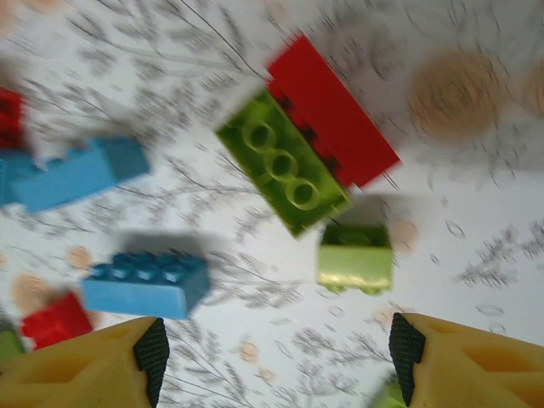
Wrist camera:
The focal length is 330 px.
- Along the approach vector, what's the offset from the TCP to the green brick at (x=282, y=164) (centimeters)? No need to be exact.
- It's 7 cm.
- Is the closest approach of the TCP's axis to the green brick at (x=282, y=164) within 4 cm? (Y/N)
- Y.
